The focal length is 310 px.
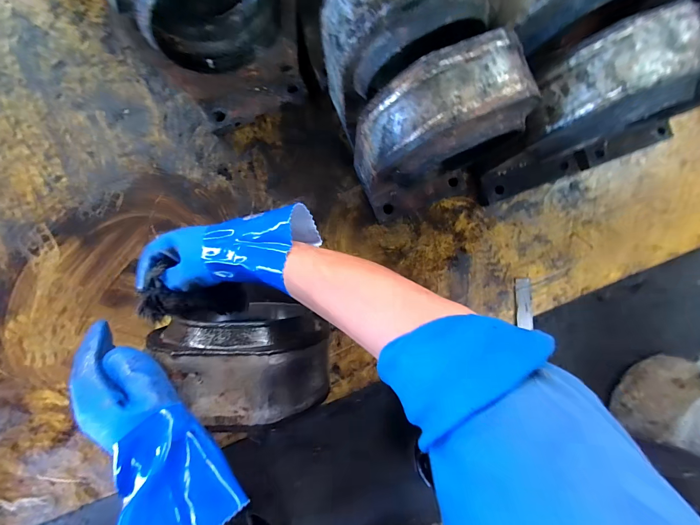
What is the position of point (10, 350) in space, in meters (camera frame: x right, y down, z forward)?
(-0.660, 0.171, 0.593)

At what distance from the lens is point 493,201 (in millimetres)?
654

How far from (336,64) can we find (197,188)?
364 millimetres

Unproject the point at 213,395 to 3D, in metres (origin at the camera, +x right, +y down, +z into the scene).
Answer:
(-0.140, 0.137, 0.314)

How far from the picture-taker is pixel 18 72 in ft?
1.943

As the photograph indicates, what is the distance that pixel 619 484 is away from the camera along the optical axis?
146mm

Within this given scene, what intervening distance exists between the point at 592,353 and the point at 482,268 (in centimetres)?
33.3

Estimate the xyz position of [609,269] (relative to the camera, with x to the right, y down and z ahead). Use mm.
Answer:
(596, 16, 702)

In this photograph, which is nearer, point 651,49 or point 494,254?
point 651,49

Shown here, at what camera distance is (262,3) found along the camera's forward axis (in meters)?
0.467

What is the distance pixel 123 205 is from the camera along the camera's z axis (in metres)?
0.603

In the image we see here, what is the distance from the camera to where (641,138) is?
0.666 meters

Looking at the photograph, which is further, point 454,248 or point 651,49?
point 454,248

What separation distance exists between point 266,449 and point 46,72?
0.855 m

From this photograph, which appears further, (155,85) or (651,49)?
(155,85)

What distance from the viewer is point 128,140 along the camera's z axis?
60.3 centimetres

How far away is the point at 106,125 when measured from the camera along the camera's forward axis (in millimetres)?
602

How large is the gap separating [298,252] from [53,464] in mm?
734

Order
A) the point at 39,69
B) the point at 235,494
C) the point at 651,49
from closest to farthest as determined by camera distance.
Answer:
the point at 235,494
the point at 651,49
the point at 39,69

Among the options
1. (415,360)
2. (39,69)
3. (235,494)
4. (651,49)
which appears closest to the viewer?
(415,360)

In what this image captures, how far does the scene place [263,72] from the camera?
570 mm

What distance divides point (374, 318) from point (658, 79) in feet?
1.413

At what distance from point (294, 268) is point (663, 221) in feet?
2.965
